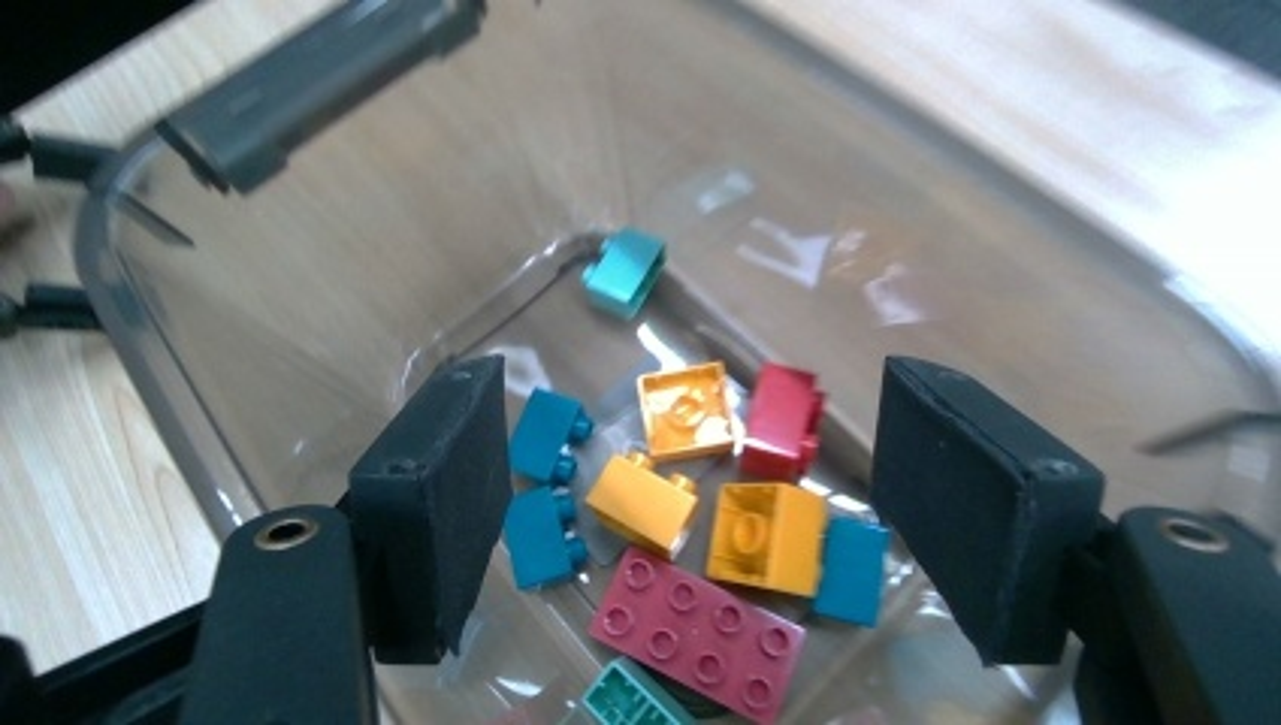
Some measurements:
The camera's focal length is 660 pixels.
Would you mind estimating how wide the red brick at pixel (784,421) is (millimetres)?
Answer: The red brick at pixel (784,421): about 24 millimetres.
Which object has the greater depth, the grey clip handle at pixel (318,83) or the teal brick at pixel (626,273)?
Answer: The teal brick, I'd say.
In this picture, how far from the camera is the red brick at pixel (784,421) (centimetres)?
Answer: Maybe 21.7 centimetres.
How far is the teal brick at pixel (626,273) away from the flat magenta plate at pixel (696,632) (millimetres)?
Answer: Best guess: 134 millimetres.
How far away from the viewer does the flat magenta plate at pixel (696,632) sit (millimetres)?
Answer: 210 millimetres from the camera.
